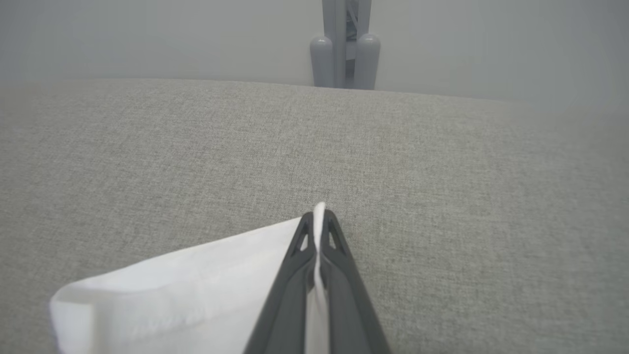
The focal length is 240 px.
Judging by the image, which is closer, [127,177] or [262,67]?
[127,177]

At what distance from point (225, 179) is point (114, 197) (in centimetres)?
6.5

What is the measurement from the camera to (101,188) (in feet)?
0.458

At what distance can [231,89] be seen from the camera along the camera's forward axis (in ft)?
0.604

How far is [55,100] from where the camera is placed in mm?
201

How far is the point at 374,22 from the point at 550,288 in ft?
1.367

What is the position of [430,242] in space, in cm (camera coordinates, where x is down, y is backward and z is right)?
(2.1, -10.8, 5.2)

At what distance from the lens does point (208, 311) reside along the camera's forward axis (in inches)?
4.09

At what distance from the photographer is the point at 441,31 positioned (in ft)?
1.184

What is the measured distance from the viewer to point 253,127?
0.513ft

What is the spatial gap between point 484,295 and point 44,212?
0.232 metres

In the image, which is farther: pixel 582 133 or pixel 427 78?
pixel 427 78

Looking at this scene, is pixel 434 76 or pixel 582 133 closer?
pixel 582 133

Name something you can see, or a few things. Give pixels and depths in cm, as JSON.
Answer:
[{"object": "grey stand", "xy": [340, 49], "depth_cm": 41.1}]

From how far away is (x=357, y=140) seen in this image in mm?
143

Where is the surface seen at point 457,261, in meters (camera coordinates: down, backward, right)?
(0.028, -0.103, 0.062)

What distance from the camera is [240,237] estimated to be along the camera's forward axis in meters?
0.117
